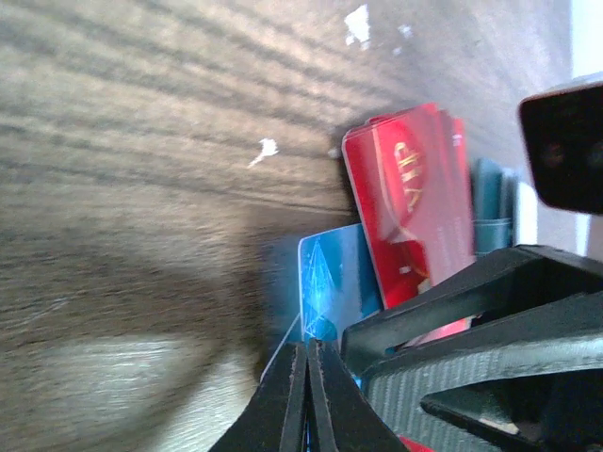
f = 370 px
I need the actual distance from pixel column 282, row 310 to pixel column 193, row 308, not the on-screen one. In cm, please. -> About 3.1 centimetres
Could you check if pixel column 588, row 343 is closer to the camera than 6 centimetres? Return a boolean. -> False
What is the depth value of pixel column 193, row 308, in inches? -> About 3.7 inches
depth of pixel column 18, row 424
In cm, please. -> About 6.7 centimetres
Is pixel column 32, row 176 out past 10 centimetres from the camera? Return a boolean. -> False
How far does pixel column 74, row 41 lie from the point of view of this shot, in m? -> About 0.075 metres
